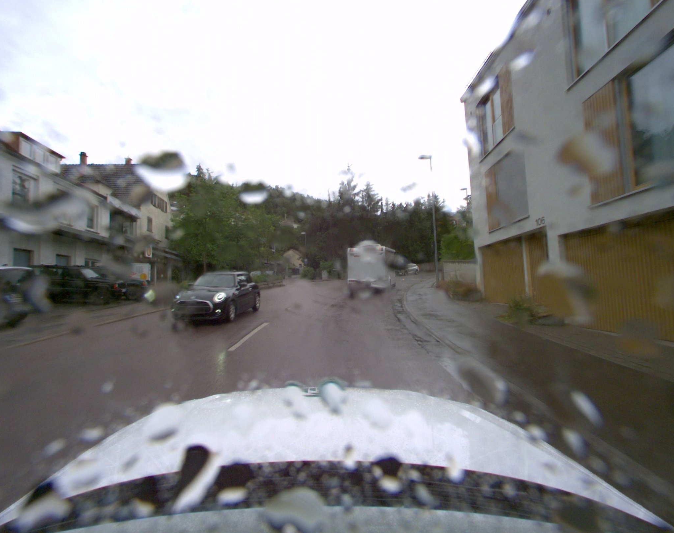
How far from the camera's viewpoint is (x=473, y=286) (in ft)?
45.9

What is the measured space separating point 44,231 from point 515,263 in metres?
21.5

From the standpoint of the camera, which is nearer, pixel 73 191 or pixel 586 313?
pixel 586 313

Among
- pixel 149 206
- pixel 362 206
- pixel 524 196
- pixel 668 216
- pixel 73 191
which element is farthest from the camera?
pixel 362 206

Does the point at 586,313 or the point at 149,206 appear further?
the point at 149,206

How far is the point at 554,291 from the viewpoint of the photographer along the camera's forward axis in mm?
9825

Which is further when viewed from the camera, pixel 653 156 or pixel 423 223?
pixel 423 223

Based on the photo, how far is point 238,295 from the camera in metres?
9.26

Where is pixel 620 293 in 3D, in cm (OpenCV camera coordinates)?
(582, 56, 715)

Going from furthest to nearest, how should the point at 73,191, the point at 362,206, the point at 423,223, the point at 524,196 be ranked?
the point at 423,223 > the point at 362,206 > the point at 73,191 > the point at 524,196

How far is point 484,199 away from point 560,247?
513 cm

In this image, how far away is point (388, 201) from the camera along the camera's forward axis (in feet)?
161

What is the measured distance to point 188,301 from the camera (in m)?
8.16

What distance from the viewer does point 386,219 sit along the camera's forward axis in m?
45.3

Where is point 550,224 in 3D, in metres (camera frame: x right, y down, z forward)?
(5.67, -1.11, 9.12)

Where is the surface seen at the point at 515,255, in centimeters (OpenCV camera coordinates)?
(612, -39, 1168)

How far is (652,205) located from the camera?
20.0ft

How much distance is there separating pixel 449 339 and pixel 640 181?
14.5ft

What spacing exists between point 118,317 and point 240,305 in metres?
3.57

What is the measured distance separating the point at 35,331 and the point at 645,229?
529 inches

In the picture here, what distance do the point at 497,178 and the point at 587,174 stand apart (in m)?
4.56

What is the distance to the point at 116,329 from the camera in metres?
7.59

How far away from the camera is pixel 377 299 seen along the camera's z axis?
15.1 m
